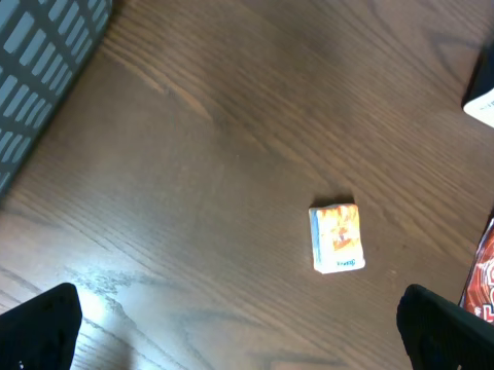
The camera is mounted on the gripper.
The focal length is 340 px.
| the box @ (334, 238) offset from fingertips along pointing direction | 24cm. |
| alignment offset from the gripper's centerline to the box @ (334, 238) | 11cm to the right, 15cm down. |
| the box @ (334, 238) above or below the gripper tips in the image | Above. |
